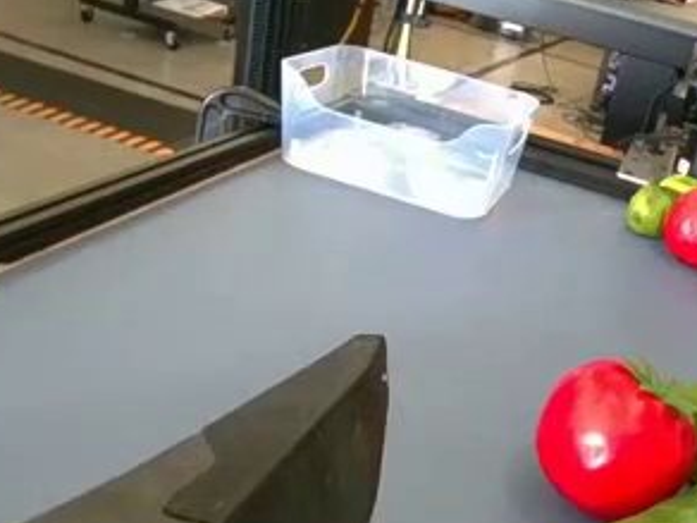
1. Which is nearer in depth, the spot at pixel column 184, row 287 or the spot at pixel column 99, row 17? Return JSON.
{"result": "spot at pixel column 184, row 287"}
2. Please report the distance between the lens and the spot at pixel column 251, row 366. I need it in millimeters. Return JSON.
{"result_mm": 409}
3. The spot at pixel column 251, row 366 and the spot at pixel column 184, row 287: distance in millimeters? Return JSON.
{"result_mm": 87}
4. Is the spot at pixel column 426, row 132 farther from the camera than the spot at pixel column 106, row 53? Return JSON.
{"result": false}
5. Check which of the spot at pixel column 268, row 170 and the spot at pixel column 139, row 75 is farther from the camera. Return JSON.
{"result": "spot at pixel column 139, row 75"}
